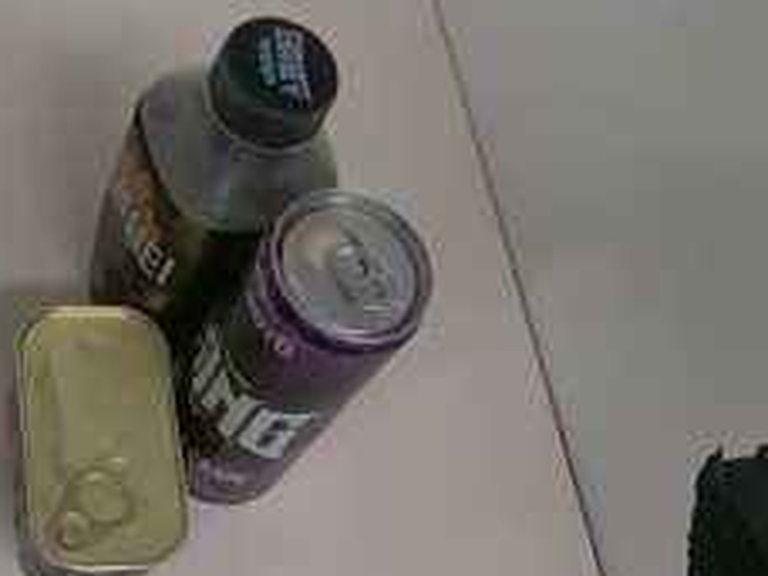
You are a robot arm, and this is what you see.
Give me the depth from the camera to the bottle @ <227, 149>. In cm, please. 43 cm
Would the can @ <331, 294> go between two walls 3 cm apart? No
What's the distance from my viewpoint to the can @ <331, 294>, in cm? 41 cm
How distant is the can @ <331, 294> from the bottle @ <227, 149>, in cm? 6 cm
